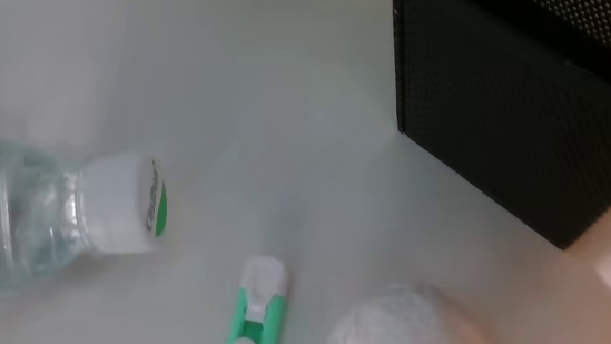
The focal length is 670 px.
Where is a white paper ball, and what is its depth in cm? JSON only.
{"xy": [410, 340], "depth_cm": 22.1}
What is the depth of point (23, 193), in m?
0.257
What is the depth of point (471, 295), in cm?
22.4
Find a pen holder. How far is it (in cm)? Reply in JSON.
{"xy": [511, 97], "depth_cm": 16.7}
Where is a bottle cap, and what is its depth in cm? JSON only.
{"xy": [125, 202], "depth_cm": 24.4}
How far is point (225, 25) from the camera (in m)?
0.276
